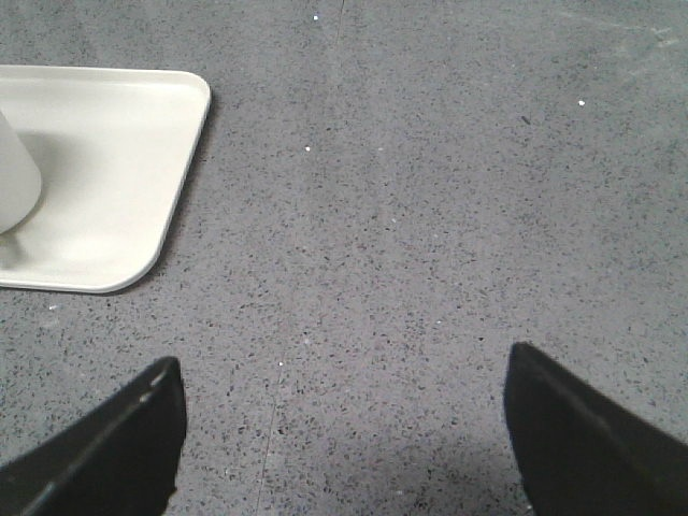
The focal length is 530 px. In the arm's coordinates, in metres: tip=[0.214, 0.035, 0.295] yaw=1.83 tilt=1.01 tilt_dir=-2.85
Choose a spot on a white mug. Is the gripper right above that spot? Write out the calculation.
White mug: at (19, 174)
Spot straight below the gripper: below the picture
Error right in the picture ≈ -0.230 m
Error up in the picture ≈ 0.216 m
Picture right, in the arm's axes = (cos(yaw), sin(yaw)) = (cos(1.83), sin(1.83)) = (-0.256, 0.967)
Picture up, in the arm's axes = (-sin(yaw), cos(yaw)) = (-0.967, -0.256)
Move = error right × picture right + error up × picture up = -0.230 × (-0.256, 0.967) + 0.216 × (-0.967, -0.256) = (-0.150, -0.278) m
Goal = tip + move = (0.214, 0.035) + (-0.150, -0.278) = (0.064, -0.243) m
Distance to move = √((-0.150)² + (-0.278)²) = 0.316 m
Lined up (within 0.02 m)? 0.316 ≥ 0.02, so no
